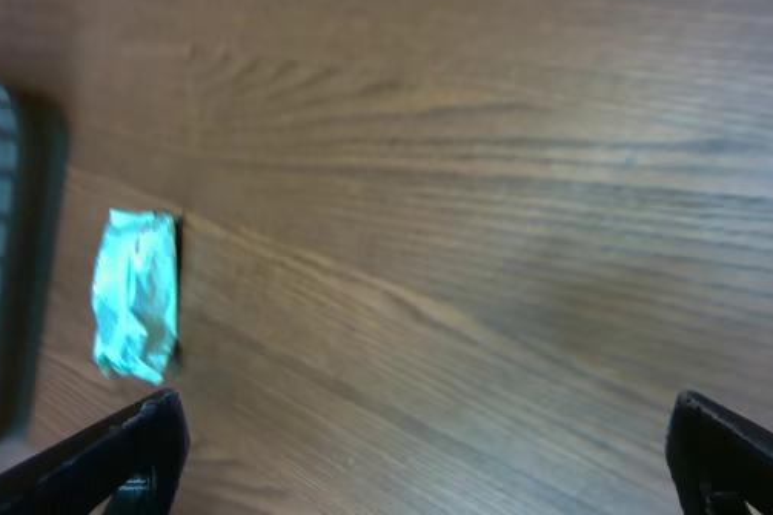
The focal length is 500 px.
Question: If you measured the pale green crinkled packet with a tape, what would you get along its longest side in millimeters? No need to be exact.
Answer: 123

Question: Does a 100 millimetres opening suffice to grasp the pale green crinkled packet across its width? True or false?
Answer: True.

Question: How far does the pale green crinkled packet lie from the point of view of this shot in millimeters? No need to be exact.
Answer: 361

